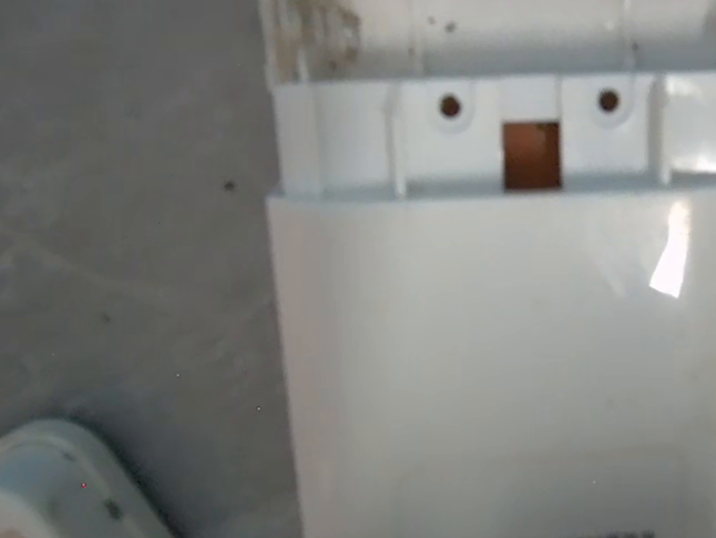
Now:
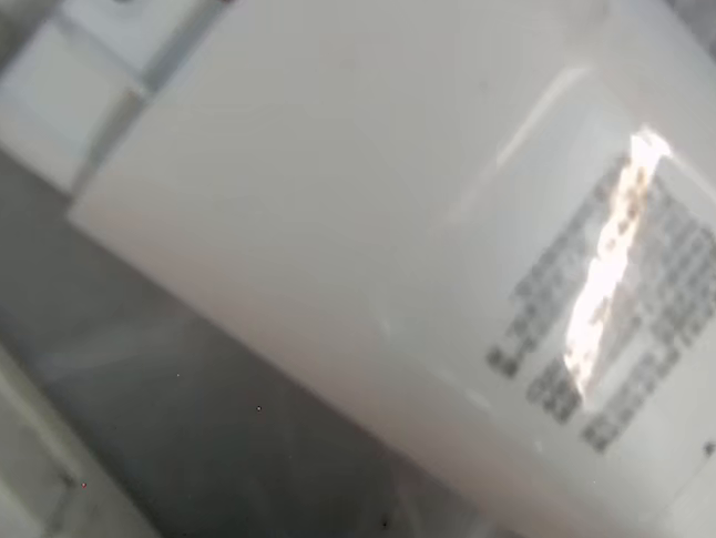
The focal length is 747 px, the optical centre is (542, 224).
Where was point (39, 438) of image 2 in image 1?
out of view
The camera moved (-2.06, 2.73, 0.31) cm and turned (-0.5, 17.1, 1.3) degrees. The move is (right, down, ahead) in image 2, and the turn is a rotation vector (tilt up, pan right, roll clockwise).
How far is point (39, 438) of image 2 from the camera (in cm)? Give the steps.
Same point in image 1: out of view, so can't triangulate
Estimated depth ~ 7.7 cm
